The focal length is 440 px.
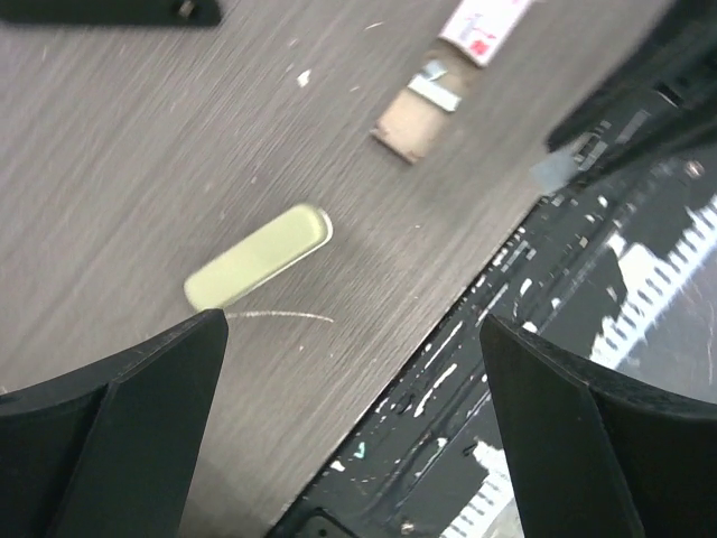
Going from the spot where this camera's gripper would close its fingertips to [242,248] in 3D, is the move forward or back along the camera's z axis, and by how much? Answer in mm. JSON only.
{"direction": "forward", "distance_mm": 125}

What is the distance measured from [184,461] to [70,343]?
263mm

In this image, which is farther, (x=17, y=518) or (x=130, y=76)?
(x=130, y=76)

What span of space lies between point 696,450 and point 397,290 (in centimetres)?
27.4

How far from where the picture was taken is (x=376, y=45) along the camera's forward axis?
0.32 meters

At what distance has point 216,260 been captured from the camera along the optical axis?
278mm

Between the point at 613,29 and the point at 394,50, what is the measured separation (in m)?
0.17

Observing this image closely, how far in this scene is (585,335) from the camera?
33.5 cm

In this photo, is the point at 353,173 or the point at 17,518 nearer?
the point at 17,518

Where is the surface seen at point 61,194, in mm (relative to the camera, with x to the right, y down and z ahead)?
(-215, -55, 314)

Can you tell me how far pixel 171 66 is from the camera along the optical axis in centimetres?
31.5

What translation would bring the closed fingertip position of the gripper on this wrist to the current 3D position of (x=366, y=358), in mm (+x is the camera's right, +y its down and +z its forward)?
(8, 48, 181)

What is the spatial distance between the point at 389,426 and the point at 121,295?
221 millimetres

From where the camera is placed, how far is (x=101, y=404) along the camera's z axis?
77 millimetres

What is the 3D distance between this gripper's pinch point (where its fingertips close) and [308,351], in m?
0.19

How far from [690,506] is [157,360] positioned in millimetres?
100

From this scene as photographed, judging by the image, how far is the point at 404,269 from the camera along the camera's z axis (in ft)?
1.08

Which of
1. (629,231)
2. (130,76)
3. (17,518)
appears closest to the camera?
(17,518)

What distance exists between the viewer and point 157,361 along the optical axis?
9.8 centimetres

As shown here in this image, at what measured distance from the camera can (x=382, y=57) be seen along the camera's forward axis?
0.32 metres

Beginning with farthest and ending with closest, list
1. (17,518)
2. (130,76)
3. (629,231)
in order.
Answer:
1. (629,231)
2. (130,76)
3. (17,518)

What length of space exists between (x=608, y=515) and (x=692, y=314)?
0.34 meters

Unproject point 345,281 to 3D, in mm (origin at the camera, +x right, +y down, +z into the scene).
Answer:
(-10, 8, 327)

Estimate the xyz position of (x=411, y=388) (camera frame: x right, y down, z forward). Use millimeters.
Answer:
(40, 89, 333)

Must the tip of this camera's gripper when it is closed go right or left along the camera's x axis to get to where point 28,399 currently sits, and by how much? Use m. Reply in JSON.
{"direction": "left", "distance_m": 0.052}

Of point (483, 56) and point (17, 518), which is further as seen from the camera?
point (483, 56)

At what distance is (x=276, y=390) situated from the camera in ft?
1.08
